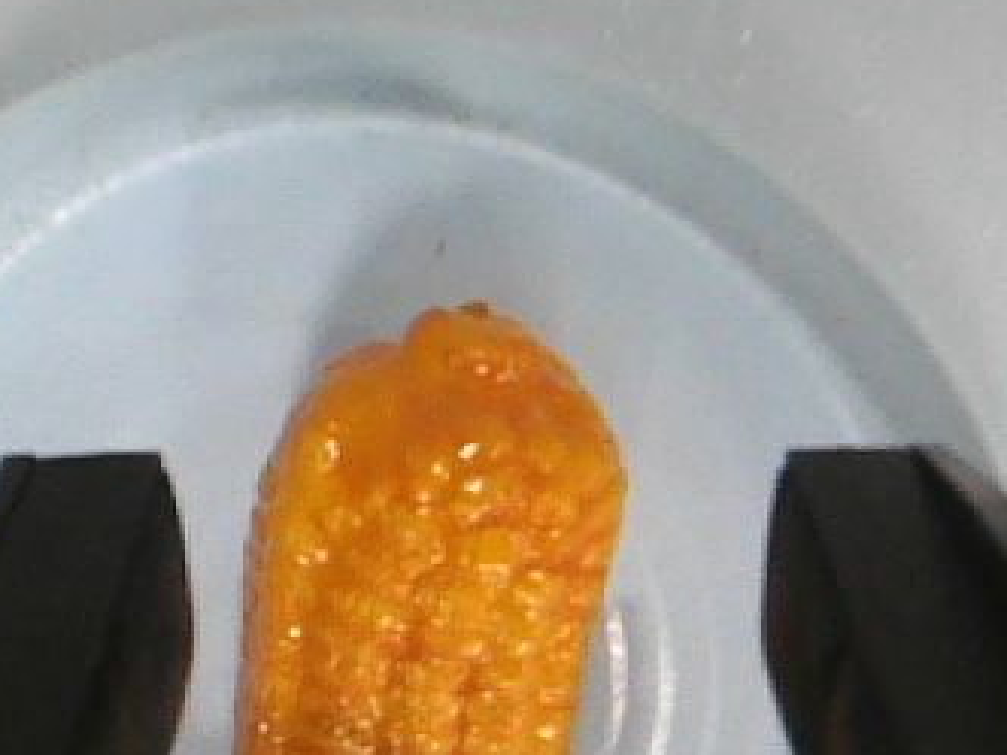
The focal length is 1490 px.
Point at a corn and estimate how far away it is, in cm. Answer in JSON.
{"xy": [438, 510], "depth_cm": 16.9}
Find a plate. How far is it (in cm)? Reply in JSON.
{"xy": [128, 268], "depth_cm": 21.3}
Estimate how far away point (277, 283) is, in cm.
21.2
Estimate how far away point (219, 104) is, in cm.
20.9
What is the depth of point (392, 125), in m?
0.206
